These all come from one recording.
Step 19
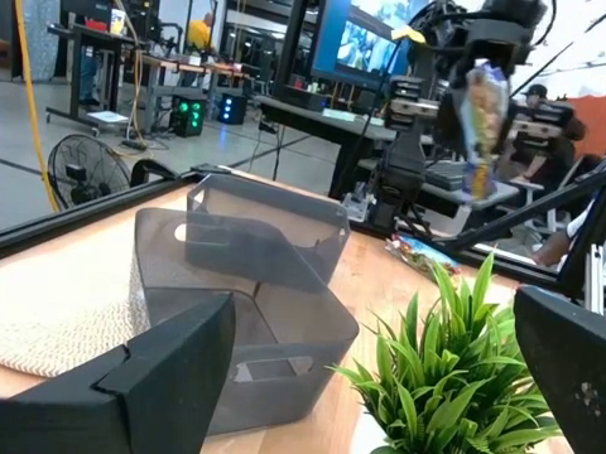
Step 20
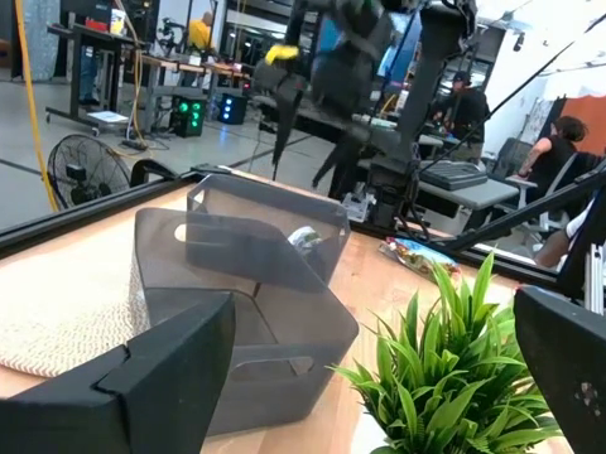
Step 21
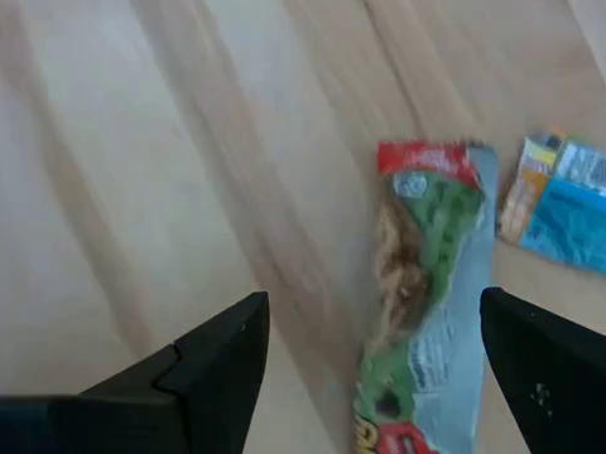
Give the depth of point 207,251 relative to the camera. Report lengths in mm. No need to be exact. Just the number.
138
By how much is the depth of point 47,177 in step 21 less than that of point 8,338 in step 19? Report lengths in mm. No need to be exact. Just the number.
177
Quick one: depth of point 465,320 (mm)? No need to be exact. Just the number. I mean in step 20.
231
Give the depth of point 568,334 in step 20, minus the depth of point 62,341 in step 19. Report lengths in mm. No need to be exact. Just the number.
-246
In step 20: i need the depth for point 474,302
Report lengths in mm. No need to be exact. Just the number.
232
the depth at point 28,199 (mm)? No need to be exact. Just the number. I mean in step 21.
140
